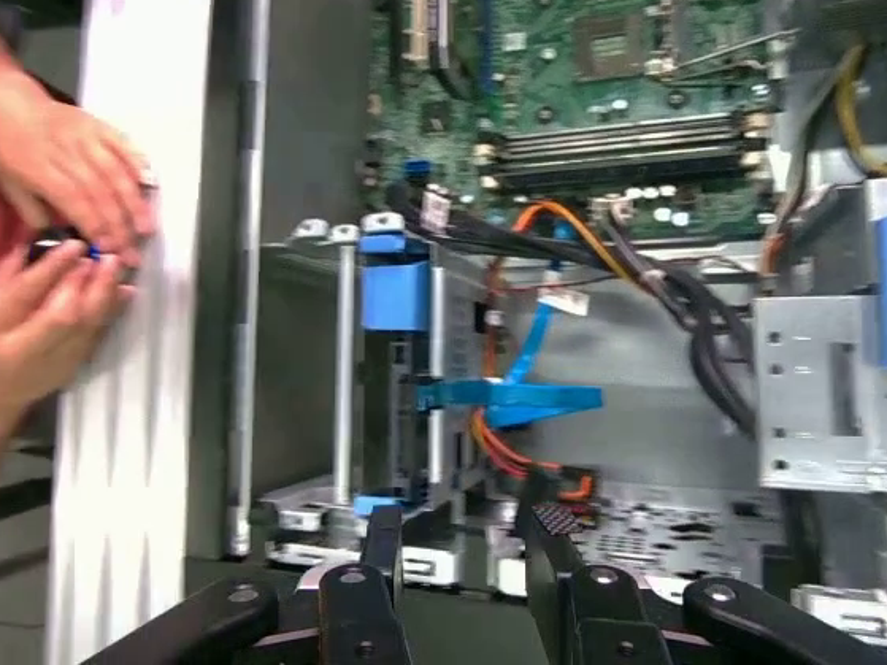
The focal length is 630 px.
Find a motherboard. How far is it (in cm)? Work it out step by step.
Position in the image: (573, 53)
Opposite edges: (373, 59), (769, 75)
Apparent size = √((769 − 373)² + (75 − 59)²) = 396 px
Physical size ≈ 24.9 cm
Distance = focal length × physical size ÷ apparent size = 630 × 24.9 ÷ 396 = 39.6 cm
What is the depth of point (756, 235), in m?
0.345
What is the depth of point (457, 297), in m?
0.287
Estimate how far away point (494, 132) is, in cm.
39.4
